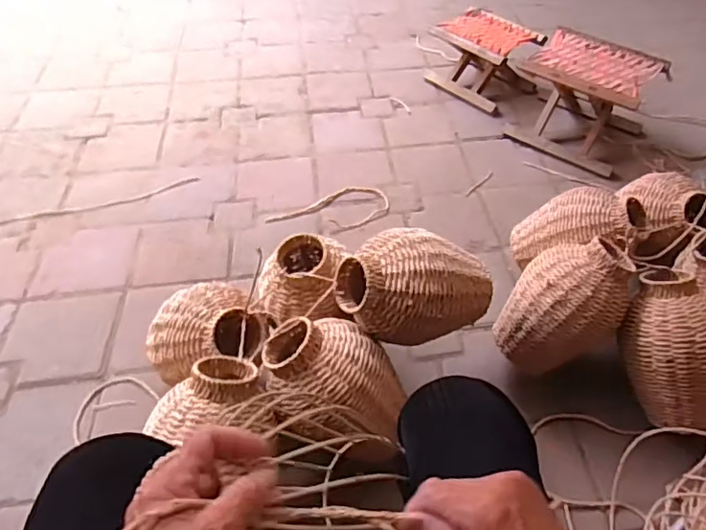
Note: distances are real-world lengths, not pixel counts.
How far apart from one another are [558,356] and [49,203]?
1.225 metres

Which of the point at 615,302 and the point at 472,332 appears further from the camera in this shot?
the point at 472,332

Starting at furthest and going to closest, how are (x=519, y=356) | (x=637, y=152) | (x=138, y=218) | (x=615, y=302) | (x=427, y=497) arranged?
(x=637, y=152) → (x=138, y=218) → (x=519, y=356) → (x=615, y=302) → (x=427, y=497)

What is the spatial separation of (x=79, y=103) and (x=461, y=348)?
4.531ft

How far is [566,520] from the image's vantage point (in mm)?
854

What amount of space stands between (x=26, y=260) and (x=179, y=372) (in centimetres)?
65.4

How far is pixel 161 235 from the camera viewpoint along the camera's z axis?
4.278ft

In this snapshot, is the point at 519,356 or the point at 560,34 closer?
the point at 519,356

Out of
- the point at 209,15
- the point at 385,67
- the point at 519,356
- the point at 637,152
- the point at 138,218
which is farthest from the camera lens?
the point at 209,15

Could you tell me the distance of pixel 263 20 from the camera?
2.071 m

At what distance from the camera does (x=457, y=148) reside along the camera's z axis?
1.505m

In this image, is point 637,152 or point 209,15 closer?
point 637,152

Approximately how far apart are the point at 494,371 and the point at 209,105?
1.183m

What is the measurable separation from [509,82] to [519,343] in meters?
1.074

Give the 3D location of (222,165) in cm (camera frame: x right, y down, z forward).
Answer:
(-34.4, -26.7, 147.3)

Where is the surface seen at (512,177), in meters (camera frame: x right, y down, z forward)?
(0.430, -0.235, 1.420)

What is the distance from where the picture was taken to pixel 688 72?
180.6cm

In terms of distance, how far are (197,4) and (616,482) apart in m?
2.151

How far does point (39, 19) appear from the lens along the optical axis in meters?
2.089

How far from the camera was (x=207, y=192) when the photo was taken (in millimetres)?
1402

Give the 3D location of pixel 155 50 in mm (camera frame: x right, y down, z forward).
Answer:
(-682, -749, 1919)

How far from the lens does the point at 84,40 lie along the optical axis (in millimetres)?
1987

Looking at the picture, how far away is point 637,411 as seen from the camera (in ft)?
3.150
